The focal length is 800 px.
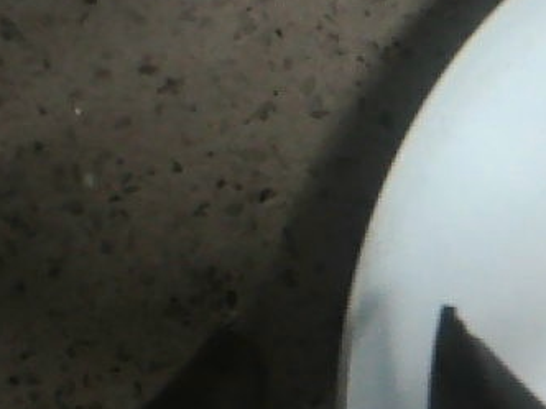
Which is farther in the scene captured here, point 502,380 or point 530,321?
point 530,321

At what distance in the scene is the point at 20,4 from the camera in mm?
129

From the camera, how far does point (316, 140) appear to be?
0.142 meters

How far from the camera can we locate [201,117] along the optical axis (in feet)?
0.447

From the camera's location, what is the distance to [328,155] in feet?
0.466

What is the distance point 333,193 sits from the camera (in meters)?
0.142

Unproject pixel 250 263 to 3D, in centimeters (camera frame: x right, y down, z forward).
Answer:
(-0.4, 1.0, 13.7)

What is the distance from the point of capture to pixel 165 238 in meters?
0.133

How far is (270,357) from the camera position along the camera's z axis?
0.449 ft

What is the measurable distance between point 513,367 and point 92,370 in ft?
0.241

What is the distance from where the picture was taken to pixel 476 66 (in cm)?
13.6

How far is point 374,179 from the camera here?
144 mm

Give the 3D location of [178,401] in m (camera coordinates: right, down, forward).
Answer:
(-0.012, 0.024, 0.101)

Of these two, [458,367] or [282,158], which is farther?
[282,158]

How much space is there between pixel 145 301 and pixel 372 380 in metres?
0.039

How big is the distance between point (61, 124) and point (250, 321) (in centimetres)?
4.4

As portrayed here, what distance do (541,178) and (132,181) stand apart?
75mm

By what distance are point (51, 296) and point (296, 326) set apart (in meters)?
0.040

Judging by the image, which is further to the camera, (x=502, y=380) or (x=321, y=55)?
(x=321, y=55)

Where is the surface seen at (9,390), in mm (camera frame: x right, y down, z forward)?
(-39, 28, 125)
